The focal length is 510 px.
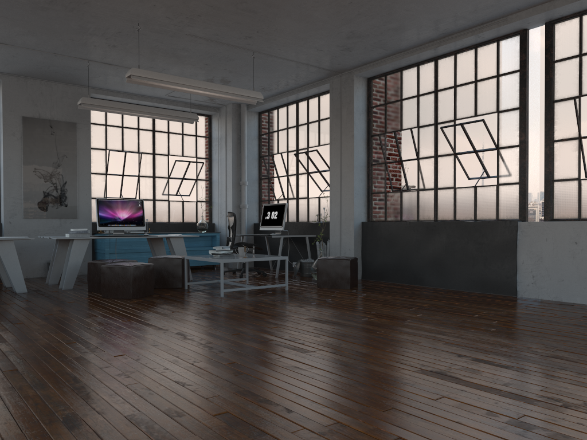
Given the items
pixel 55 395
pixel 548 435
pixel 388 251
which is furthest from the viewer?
pixel 388 251

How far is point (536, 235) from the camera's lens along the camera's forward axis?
5.82 meters

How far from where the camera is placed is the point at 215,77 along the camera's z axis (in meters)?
8.24

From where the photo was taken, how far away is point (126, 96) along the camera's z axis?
9.27 m

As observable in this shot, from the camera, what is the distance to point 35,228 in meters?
8.36

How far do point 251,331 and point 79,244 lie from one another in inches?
152

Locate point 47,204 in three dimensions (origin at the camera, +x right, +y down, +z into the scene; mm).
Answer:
(-4092, -497, 8446)

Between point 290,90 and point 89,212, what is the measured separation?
13.6 feet

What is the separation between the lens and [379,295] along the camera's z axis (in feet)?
20.2

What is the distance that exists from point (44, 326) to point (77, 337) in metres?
0.64

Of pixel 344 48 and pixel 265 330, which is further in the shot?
pixel 344 48

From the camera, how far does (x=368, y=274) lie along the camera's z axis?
7.86 meters

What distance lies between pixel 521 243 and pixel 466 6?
2762 millimetres

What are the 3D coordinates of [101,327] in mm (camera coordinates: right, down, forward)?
(-1594, 778, 4212)

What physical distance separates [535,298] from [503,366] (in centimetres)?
319

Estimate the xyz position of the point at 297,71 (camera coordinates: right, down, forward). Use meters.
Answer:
(0.07, -2.55, 7.98)

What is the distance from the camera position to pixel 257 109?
10.1 metres

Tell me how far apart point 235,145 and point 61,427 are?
27.4 feet

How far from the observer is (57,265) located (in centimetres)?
743

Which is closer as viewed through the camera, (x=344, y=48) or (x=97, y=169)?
(x=344, y=48)

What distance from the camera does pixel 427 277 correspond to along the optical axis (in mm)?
6985

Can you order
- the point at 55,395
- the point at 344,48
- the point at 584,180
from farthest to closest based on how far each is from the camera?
1. the point at 344,48
2. the point at 584,180
3. the point at 55,395

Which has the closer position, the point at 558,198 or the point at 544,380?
the point at 544,380
